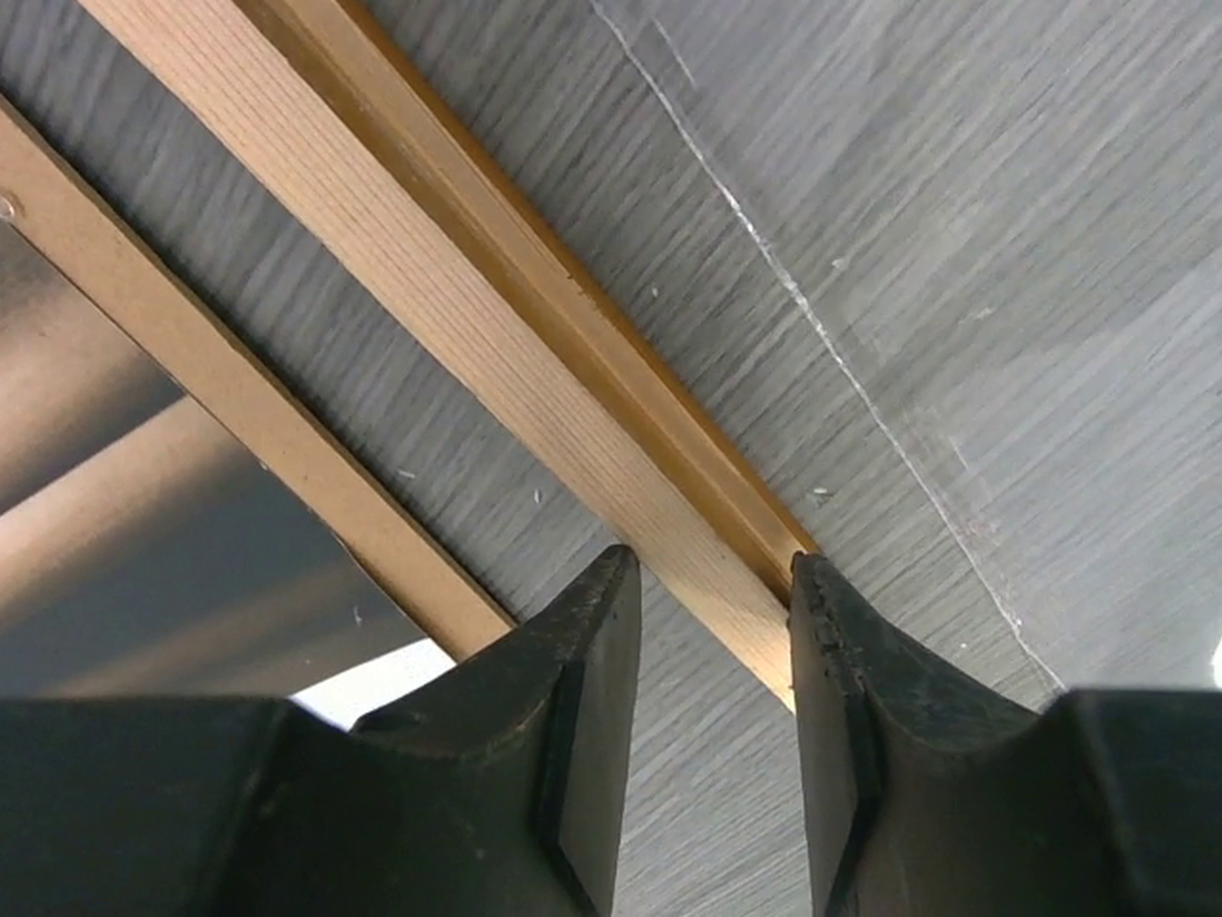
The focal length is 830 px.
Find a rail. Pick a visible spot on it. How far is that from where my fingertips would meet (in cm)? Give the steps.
Where the fingertips would meet: at (711, 563), depth ≈ 14.9 cm
Rail: at (489, 323), depth ≈ 12.1 cm
Ahead = object depth − fingertip depth = 12.1 − 14.9 = -2.8 cm
Right of the fingertips ≈ -3.2 cm
Down from the fingertips ≈ -3.8 cm
Total distance = √(ahead² + right² + down²) = √((-2.8)² + (-3.2)² + (-3.8)²) = 5.7 cm
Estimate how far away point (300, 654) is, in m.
0.177
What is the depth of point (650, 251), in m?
0.131
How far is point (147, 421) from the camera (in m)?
0.145
